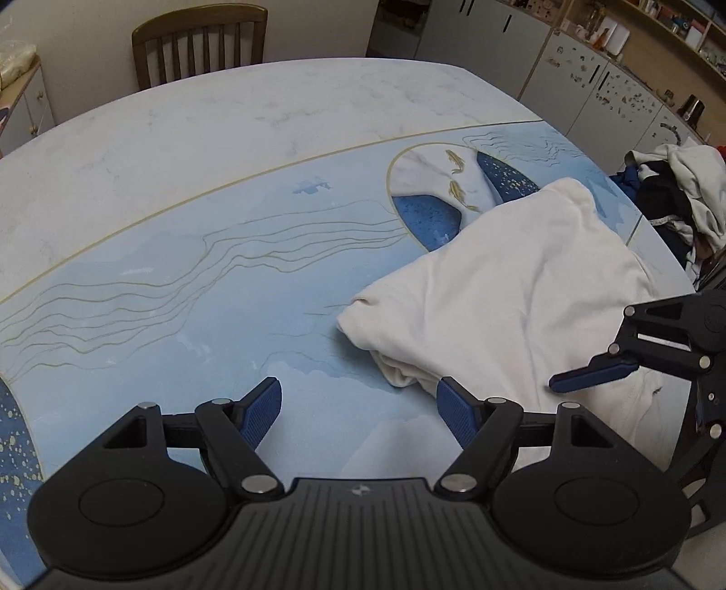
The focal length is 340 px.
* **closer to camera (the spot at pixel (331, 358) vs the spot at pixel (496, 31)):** the spot at pixel (331, 358)
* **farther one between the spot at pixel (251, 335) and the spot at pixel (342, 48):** the spot at pixel (342, 48)
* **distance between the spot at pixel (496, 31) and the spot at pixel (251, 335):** 247.2 cm
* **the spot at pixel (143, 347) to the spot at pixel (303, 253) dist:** 13.1 cm
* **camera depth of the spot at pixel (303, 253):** 24.7 cm
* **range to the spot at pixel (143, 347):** 18.4 cm
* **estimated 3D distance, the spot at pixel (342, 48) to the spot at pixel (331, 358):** 139.9 cm
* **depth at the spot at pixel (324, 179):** 29.7 cm
